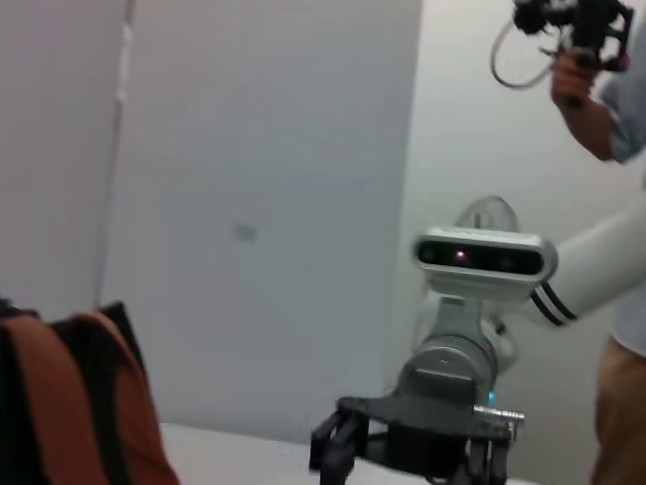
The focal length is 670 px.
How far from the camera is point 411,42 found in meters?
0.858

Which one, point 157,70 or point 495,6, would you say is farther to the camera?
point 495,6

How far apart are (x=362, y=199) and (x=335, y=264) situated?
0.091 metres

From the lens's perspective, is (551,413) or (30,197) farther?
(551,413)

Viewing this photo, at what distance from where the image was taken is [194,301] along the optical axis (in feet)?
2.921

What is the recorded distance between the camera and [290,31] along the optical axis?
0.880 meters

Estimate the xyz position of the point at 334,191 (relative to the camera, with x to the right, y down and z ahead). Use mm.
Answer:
(14, -66, 869)

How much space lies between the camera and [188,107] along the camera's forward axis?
0.897 metres

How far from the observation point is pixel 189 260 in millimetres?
893

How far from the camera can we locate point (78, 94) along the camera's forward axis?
0.816 metres

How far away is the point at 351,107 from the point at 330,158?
0.229ft

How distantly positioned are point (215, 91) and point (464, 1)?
1.162m

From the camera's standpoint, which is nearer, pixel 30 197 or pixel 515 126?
pixel 30 197

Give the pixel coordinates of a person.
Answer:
[639, 114]

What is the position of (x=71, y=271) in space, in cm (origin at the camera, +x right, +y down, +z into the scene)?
(-31.4, 3.6, 83.7)

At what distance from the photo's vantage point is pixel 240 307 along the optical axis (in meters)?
0.882

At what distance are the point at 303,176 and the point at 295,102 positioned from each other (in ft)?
0.318

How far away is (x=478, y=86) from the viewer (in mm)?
1822
